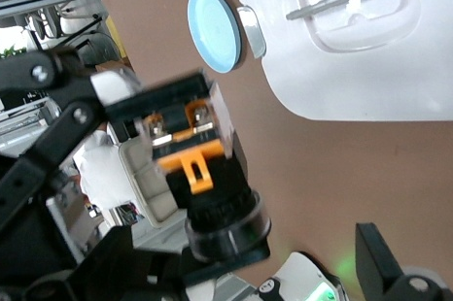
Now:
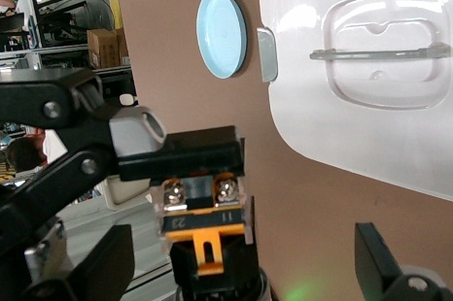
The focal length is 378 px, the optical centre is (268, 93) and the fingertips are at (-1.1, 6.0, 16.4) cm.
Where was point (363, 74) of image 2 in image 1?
[341, 22]
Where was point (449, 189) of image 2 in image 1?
[450, 108]
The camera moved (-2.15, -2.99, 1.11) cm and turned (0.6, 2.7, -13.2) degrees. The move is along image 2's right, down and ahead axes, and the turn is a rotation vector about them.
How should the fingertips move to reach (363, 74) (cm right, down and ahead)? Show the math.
Match in image 1: (341, 22)
Lens distortion: small
Without the rotation = (341, 22) rotated by (-0.6, -2.7, 13.2) degrees = (336, 43)
Parallax in y = 43 - 74 = -31 px
Pixels from centre = 43 - 93 = -50 px
Depth = (focal length × move down - pixels from centre × move ahead) / parallax = (378 × (-2.99) - (-50) × 1.11) / (-31) = (-1130.22 - (-55.5)) / (-31) = -1074.72 / (-31) = 34.7 cm
Right of the camera = (x - centre x) × depth / focal length = (363 - 268) × 34.7 / 378 = 8.7 cm
Down from the camera = (y - centre y) × depth / focal length = (74 - 93) × 34.7 / 378 = -1.7 cm
From the fingertips = (right, down, depth) - fingertips = (8.7, -1.7, 34.7) - (-1.1, 6.0, 16.4) = (9.8, -7.7, 18.3) cm
Between the fingers? no
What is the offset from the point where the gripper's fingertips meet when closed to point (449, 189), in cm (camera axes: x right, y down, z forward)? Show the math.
Match in image 1: (450, 108)
Lens distortion: small
Without the rotation = (450, 108) rotated by (-0.6, -2.7, 13.2) degrees = (420, 150)
Parallax in y = 150 - 189 = -39 px
Pixels from centre = 150 - 93 = 57 px
Depth = (focal length × move down - pixels from centre × move ahead) / parallax = (378 × (-2.99) - 57 × 1.11) / (-39) = (-1130.22 - 63.27) / (-39) = -1193.49 / (-39) = 30.6 cm
Right of the camera ≈ 14.8 cm
Down from the camera ≈ 7.8 cm
From the fingertips = (right, down, depth) - fingertips = (14.8, 7.8, 30.6) - (-1.1, 6.0, 16.4) = (15.9, 1.8, 14.2) cm
Between the fingers? no
